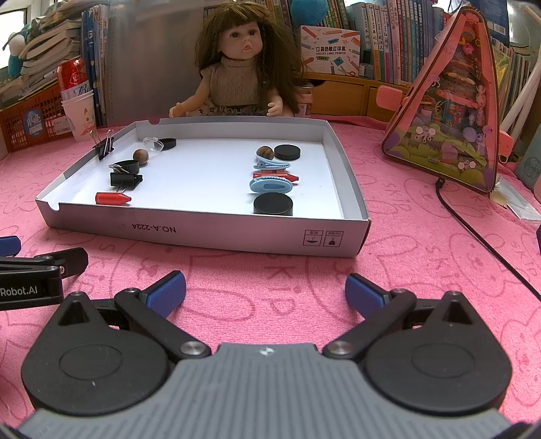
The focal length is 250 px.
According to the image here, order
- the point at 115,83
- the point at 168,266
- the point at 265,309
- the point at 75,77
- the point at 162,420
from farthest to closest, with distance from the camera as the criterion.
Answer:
the point at 115,83 → the point at 75,77 → the point at 168,266 → the point at 265,309 → the point at 162,420

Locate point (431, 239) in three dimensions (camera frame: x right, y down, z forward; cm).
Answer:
(14.9, 2.1, 19.5)

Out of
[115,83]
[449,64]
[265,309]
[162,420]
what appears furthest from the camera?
[115,83]

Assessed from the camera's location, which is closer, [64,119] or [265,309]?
[265,309]

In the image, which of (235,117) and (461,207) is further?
(235,117)

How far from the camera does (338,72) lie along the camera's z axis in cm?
41.9

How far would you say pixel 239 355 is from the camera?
0.054m

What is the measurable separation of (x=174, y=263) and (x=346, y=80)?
17.34 inches

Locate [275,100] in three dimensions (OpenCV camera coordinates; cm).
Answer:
(1.1, -17.7, 36.0)

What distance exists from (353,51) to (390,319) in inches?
19.31

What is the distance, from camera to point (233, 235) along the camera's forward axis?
0.170 metres

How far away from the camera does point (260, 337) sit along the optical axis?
0.130 metres

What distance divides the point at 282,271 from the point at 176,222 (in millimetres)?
80

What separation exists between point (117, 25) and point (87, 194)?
1.362 feet

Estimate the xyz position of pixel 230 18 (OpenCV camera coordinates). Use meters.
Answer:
(-0.055, -0.289, 0.283)

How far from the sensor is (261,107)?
375 millimetres

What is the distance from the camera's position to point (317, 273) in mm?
168

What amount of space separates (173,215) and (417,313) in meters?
0.152

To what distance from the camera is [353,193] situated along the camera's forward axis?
197 mm

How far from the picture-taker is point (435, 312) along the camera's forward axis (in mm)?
66

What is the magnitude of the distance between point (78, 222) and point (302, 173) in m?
0.234

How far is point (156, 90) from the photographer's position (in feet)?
1.414

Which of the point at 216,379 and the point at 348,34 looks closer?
the point at 216,379
